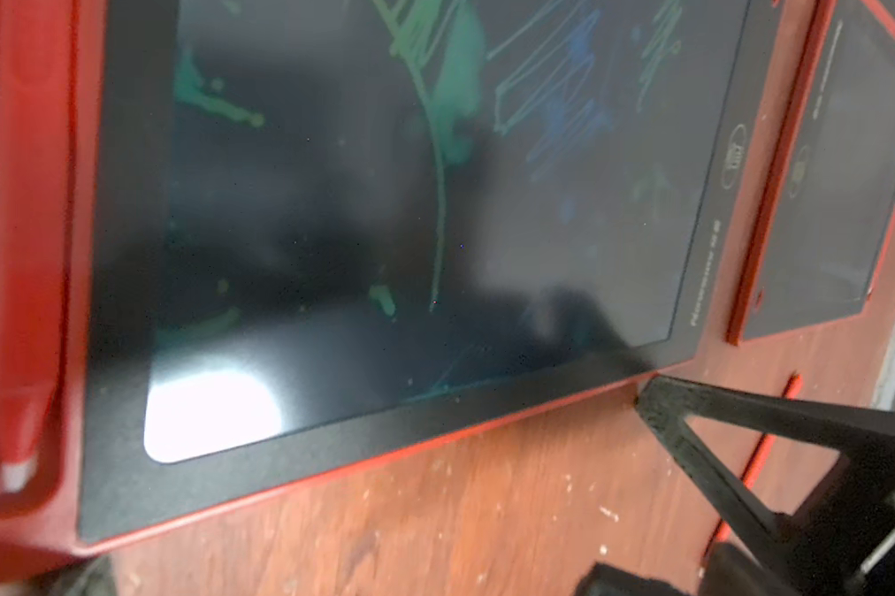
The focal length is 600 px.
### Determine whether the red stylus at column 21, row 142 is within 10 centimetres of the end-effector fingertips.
Yes.

